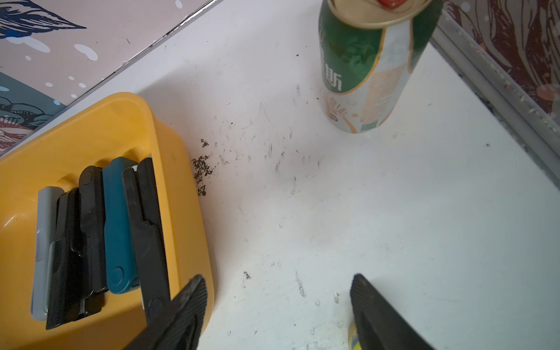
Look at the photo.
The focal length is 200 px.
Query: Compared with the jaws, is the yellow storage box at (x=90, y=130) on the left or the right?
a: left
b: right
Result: a
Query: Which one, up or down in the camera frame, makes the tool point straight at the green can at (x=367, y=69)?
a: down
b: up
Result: b
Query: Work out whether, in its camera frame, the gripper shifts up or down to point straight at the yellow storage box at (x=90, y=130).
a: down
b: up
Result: b
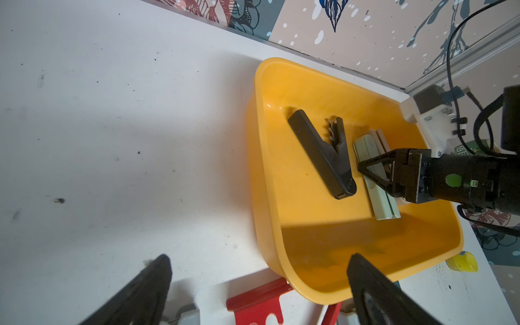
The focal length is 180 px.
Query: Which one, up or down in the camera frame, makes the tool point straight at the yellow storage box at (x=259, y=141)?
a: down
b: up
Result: b
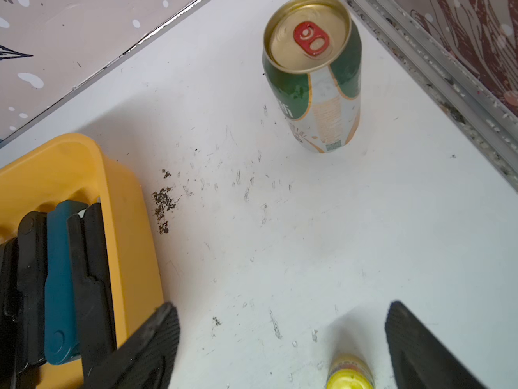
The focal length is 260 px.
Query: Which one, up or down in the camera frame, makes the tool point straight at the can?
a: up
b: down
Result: a
